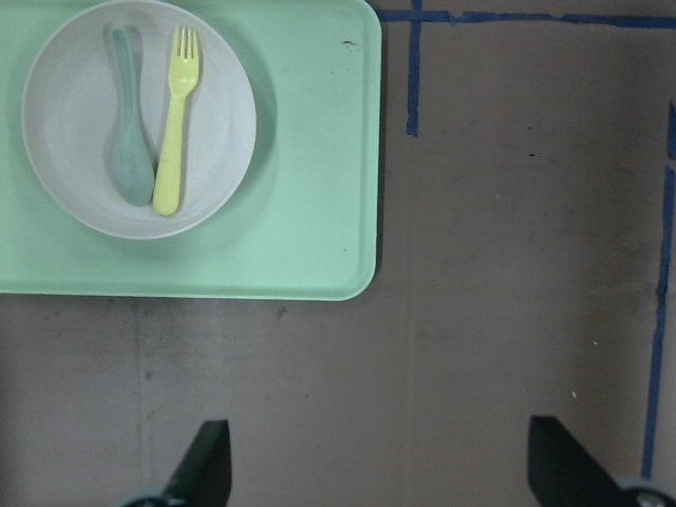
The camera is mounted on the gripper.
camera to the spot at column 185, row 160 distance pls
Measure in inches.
Maybe 17.0 inches.

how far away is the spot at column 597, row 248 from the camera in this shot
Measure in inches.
Depth: 17.4 inches.

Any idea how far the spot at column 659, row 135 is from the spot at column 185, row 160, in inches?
16.5 inches

